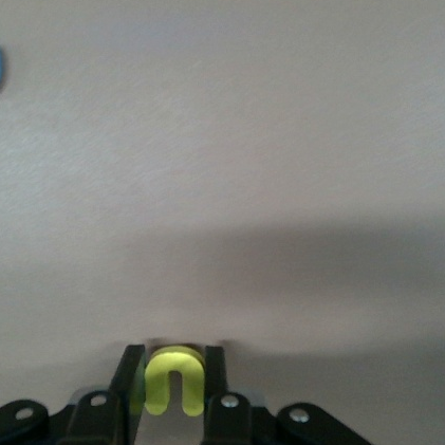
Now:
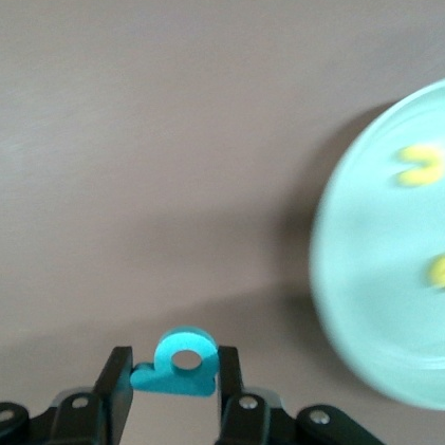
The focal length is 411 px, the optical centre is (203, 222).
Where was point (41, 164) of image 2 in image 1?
[189, 199]
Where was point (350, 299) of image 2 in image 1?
out of view
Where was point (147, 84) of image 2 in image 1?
[349, 92]
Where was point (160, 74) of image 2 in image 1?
[369, 79]
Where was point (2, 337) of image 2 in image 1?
hidden
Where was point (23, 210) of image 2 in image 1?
[158, 262]
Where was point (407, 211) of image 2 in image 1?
out of view
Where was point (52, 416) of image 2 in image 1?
on the gripper
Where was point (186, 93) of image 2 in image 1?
[405, 108]
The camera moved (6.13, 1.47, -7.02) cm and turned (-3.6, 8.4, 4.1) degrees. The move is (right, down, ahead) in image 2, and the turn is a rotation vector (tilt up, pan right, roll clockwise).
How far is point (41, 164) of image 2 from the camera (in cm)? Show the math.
In image 1: (189, 199)
Lens distortion: small
With the camera's turn undone = (189, 199) rotated by (3.6, -8.4, -4.1) degrees = (125, 176)
Shift in x = 125 - 41 = 84 px
Pixels from centre = 125 - 203 = -78 px
Depth = (focal length × move right - pixels from centre × move ahead) / shift = (411 × 6.13 - (-78) × (-7.02)) / 84 = (2519.43 - 547.56) / 84 = 1971.87 / 84 = 23.5 cm
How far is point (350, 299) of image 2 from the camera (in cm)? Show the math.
In image 1: out of view, so can't triangulate
Estimated depth ≈ 24.7 cm
